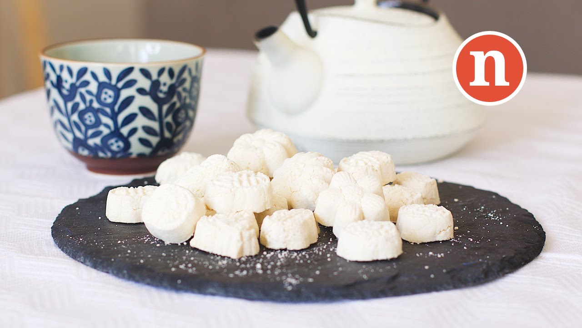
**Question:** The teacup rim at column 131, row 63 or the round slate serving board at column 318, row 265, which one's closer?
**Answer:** The round slate serving board

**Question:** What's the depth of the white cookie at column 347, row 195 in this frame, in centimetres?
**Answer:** Approximately 45.1 centimetres

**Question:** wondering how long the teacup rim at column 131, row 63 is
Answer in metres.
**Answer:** Approximately 0.099 metres

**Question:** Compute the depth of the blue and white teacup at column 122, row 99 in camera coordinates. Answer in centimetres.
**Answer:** Approximately 54.7 centimetres

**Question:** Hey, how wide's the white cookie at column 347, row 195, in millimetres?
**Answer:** Approximately 32 millimetres

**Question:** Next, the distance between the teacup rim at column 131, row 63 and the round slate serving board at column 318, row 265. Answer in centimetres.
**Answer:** Approximately 18.7 centimetres

